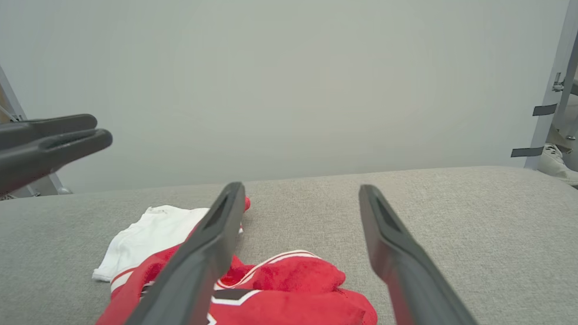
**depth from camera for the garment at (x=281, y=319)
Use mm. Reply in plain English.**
Approximately 167 mm.

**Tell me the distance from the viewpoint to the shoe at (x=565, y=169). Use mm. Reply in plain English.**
It's about 807 mm away.

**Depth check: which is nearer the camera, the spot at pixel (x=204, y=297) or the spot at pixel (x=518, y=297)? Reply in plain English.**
The spot at pixel (x=204, y=297) is the nearer one.

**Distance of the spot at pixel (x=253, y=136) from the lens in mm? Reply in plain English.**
It's 661 mm away.

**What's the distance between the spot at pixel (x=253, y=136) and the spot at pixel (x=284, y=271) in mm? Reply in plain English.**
The distance is about 472 mm.

